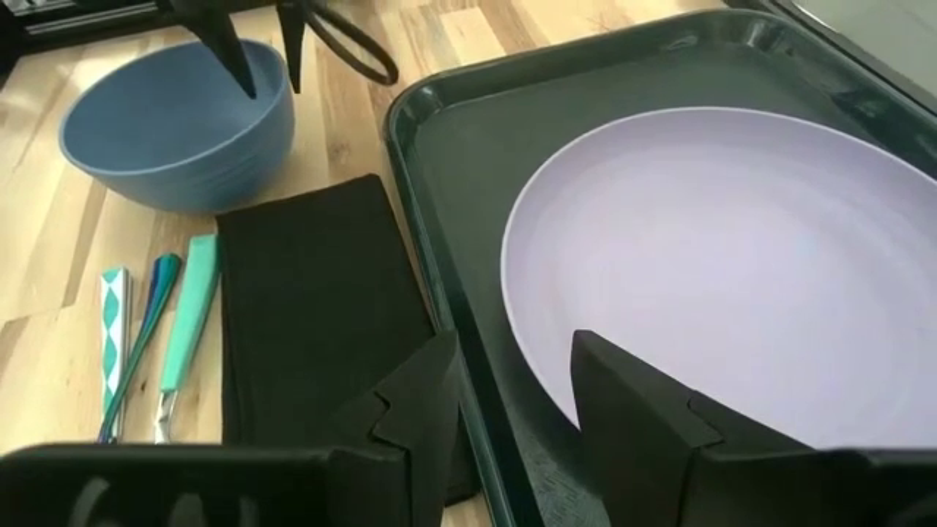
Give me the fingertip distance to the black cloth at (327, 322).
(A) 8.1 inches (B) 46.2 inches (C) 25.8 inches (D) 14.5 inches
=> A
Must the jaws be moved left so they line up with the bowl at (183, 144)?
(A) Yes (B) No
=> A
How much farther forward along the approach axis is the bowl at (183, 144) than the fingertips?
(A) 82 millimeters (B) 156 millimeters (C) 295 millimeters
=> C
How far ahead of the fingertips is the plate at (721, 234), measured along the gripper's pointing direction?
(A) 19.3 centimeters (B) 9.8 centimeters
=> A
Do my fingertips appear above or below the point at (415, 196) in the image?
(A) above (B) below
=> B
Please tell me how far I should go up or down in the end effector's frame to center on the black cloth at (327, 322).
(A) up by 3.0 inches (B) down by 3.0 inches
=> B
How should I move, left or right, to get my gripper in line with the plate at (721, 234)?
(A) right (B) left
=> A
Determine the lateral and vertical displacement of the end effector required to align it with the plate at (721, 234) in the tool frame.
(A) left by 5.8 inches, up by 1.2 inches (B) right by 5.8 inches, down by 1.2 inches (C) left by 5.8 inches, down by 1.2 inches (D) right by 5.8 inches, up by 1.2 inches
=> B
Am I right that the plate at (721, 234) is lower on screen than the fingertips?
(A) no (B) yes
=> A
